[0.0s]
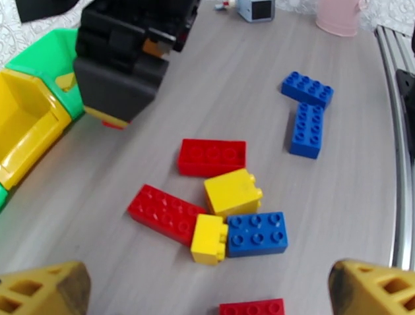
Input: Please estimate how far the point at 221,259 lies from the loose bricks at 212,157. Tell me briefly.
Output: Straight line: 3.9 inches.
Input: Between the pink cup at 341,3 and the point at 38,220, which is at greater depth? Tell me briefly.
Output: Probably the pink cup at 341,3.
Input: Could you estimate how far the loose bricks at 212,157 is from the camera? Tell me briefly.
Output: Maybe 10.4 inches.
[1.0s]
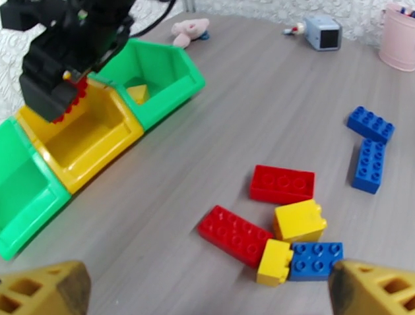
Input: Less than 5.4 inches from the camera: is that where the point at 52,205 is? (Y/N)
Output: N
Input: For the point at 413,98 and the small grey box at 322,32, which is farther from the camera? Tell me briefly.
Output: Probably the small grey box at 322,32.
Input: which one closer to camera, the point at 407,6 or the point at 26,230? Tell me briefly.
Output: The point at 26,230, it seems.
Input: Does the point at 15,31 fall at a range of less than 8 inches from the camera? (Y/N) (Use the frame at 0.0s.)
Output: N
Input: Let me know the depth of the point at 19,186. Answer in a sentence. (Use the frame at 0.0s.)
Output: The point at 19,186 sits about 10.9 inches away.
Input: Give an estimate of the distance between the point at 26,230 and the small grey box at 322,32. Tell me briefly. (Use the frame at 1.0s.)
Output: 22.2 inches or so.
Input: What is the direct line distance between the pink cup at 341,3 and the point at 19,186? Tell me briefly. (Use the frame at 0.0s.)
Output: Close to 23.1 inches.
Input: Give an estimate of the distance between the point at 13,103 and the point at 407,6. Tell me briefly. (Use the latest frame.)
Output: Around 35.3 inches, point to point.
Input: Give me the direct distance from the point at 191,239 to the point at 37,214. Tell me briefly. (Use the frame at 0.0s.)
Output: Estimated: 7.0 inches.
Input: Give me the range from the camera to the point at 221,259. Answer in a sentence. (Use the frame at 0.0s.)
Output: Its depth is about 8.3 inches.
